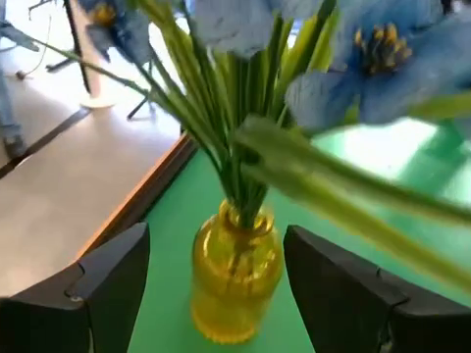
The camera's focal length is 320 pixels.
How should I move — left/right, up/down — so the gripper aims at the yellow vase?
A: right by 1.9 cm, then down by 6.6 cm B: right by 1.9 cm, then up by 6.6 cm
Answer:
A
What advance is still needed to bring the fingertips level with the yellow vase?
A: 7.3 cm B: 4.5 cm C: 11.9 cm
Answer:
A
